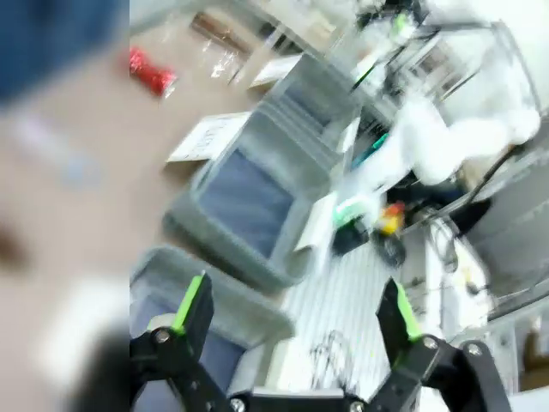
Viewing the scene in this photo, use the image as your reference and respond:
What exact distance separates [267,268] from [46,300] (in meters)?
0.33

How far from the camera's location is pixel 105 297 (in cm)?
37.5

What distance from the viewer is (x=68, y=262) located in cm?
37.2

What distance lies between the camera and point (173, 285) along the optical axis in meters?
0.41

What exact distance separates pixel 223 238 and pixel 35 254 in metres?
0.28

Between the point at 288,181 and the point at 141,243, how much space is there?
1.233 feet

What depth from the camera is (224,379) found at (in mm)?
413

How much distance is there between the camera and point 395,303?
4.84 inches

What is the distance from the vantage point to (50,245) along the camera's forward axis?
36.5 centimetres

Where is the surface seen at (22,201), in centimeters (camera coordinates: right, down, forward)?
(-36.9, -1.7, 36.7)

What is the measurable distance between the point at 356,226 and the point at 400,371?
730 millimetres

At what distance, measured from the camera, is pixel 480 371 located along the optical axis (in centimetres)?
7.5

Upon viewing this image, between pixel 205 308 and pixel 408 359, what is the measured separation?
8.6 cm

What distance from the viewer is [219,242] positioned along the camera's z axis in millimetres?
467

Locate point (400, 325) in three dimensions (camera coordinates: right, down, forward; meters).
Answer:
(0.053, 0.045, 0.112)

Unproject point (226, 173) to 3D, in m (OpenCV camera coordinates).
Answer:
(-0.083, -0.079, 0.626)

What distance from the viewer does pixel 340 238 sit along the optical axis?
2.612ft
